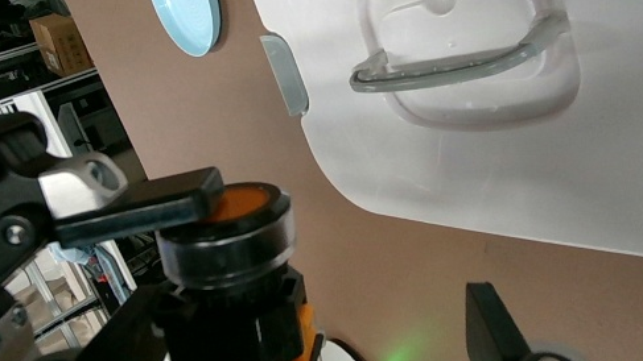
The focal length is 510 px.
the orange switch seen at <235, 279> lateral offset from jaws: 2 centimeters to the left
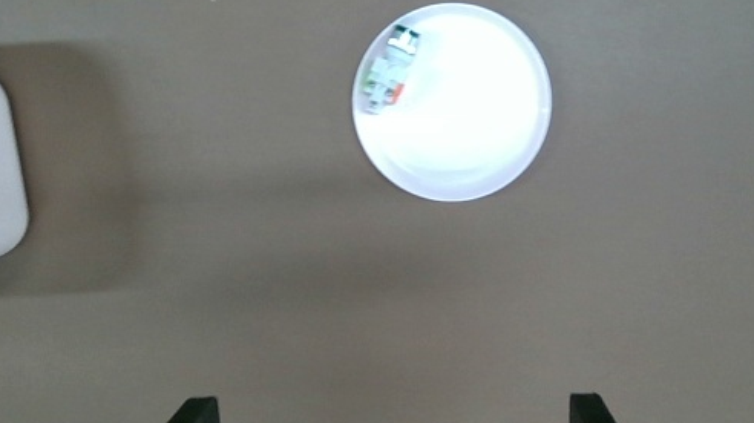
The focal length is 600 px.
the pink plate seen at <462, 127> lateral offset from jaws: 4 centimeters to the right
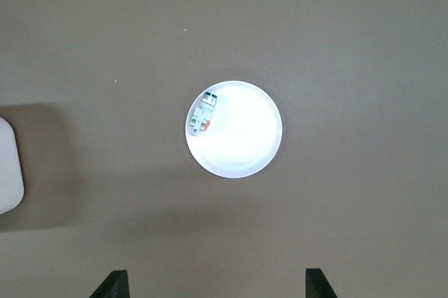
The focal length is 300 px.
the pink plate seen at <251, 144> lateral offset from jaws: 4 centimeters to the right
